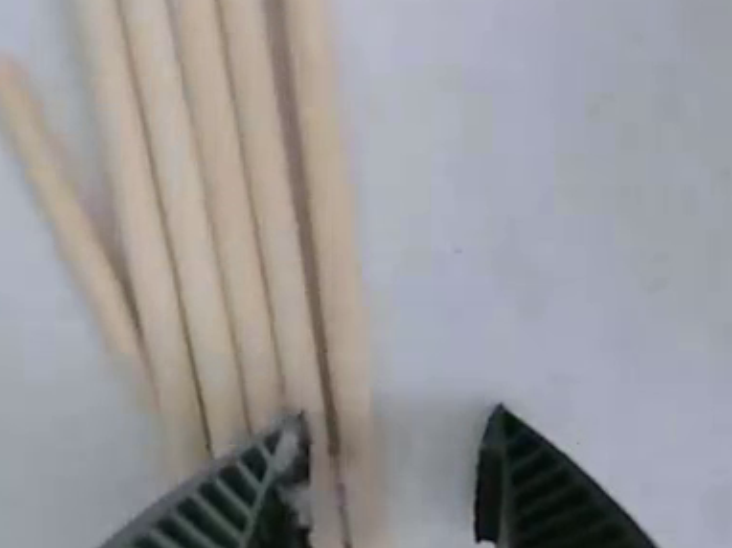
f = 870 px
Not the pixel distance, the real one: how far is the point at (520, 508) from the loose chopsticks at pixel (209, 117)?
0.067 meters
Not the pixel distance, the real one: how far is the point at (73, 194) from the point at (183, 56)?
0.026 meters
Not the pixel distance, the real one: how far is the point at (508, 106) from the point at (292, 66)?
0.031 meters
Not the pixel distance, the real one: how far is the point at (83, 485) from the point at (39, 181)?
0.056 meters
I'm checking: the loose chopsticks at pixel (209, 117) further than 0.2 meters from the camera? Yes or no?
No
